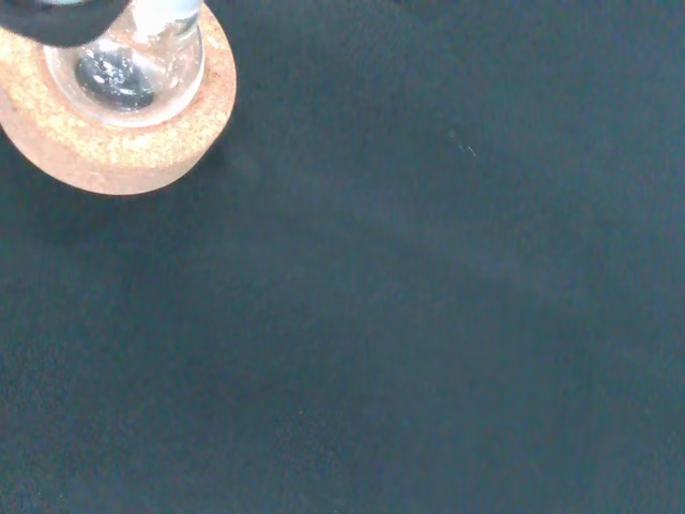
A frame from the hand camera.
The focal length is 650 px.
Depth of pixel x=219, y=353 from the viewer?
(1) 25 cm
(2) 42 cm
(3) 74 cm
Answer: 1
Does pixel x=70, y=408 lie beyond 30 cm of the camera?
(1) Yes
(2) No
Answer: 2
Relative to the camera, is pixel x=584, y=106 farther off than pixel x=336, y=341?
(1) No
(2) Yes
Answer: 2
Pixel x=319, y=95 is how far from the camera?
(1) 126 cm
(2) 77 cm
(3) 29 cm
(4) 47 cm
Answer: 3
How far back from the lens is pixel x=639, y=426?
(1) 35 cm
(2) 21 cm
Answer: 1
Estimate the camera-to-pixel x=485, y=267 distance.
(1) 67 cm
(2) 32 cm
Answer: 2
